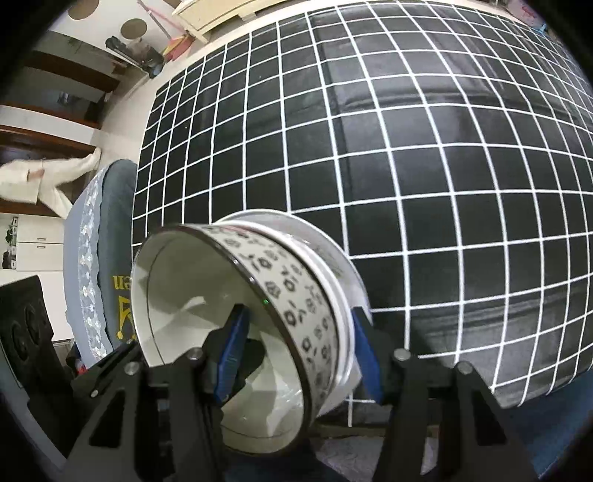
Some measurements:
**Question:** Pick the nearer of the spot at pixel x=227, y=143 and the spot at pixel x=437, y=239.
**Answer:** The spot at pixel x=437, y=239

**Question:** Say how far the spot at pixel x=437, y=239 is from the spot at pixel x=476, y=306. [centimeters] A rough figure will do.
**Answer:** Roughly 7 centimeters

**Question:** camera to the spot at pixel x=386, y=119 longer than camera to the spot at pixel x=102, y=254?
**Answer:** No

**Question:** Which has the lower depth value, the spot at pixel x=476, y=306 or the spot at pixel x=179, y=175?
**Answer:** The spot at pixel x=476, y=306

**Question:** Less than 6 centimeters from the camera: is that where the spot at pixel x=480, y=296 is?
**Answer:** No

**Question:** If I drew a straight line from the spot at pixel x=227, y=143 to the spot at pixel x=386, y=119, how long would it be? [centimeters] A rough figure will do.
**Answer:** Roughly 17 centimeters

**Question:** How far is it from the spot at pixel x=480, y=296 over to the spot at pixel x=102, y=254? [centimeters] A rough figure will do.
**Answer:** Roughly 66 centimeters

